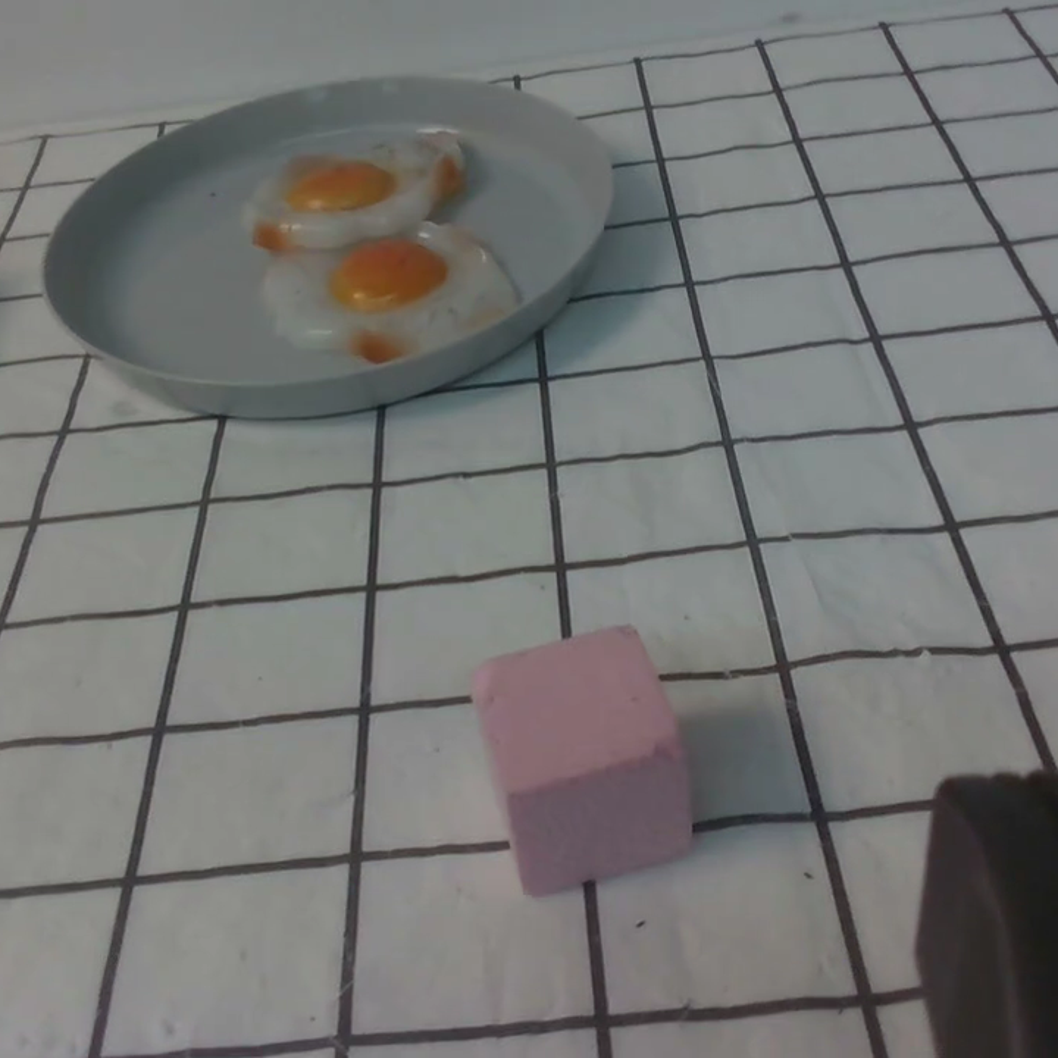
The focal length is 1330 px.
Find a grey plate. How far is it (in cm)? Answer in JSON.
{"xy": [152, 259], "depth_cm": 46.9}
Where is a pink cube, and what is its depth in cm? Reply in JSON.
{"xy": [570, 695], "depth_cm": 25.5}
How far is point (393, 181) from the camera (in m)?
0.468
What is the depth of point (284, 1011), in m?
0.257
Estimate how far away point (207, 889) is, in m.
0.279
